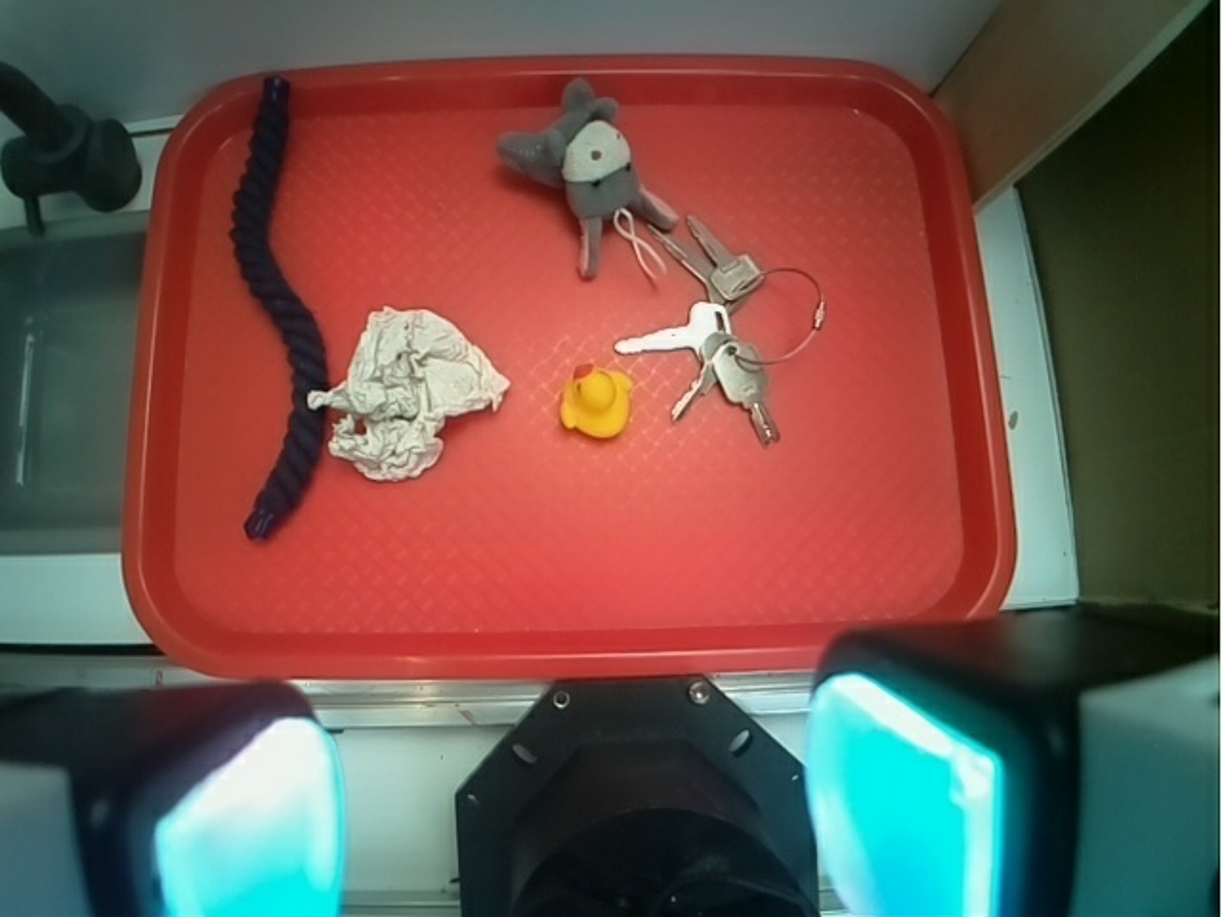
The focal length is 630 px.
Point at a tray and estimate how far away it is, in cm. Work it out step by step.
Pixel: (573, 614)
Edge pixels: (552, 57), (574, 676)
Apparent size = √((574 - 552)² + (676 - 57)²) = 619 px
Real size ≈ 29.0 cm
Distance = focal length · real size / apparent size = 630 · 29.0 / 619 = 29.5 cm
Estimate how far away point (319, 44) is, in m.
0.284
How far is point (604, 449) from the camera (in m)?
0.287
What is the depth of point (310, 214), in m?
0.300
